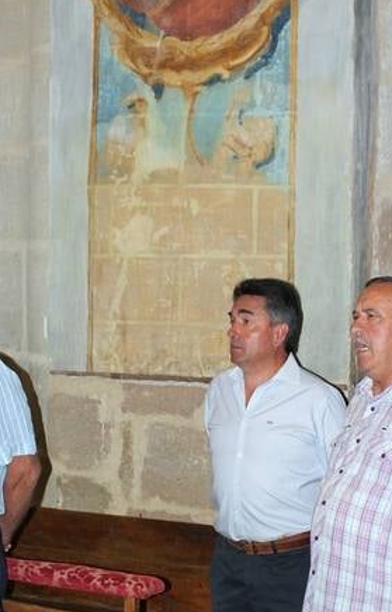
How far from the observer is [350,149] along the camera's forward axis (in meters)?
4.25

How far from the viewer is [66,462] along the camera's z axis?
4835 millimetres

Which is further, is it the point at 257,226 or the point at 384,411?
the point at 257,226

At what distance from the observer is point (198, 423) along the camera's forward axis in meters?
4.55

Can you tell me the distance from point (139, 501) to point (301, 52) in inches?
69.2

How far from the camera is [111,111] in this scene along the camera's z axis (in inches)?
184

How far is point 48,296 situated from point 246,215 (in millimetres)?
907

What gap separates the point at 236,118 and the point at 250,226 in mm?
389

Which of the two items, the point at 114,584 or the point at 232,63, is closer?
the point at 114,584

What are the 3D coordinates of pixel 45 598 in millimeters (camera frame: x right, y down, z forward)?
(-496, 967, 4092)

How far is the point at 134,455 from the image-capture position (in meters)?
4.67

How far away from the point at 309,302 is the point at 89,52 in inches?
50.8

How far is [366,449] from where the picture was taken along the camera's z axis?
319cm

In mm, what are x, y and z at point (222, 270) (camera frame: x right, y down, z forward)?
(97, -130, 4496)

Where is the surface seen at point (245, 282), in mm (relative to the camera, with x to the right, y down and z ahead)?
(149, -70, 3753)

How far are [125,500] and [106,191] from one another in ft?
3.84

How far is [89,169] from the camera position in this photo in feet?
15.5

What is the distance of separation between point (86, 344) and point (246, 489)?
1339mm

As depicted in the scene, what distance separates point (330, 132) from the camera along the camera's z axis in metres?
4.29

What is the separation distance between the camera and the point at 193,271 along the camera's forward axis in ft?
14.9
